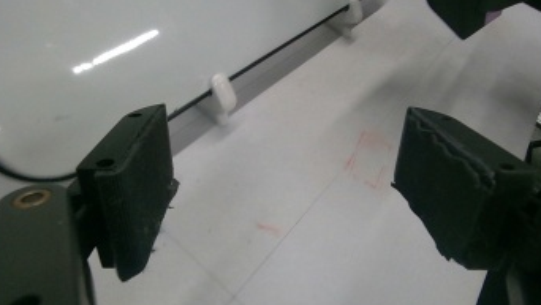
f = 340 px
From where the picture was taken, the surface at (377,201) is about 223 mm away.
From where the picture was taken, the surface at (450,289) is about 199 mm away.
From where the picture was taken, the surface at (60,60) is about 146 mm away.
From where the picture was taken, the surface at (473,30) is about 238 mm away.
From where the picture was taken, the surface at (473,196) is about 79 mm away.
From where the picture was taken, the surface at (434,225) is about 94 mm away.
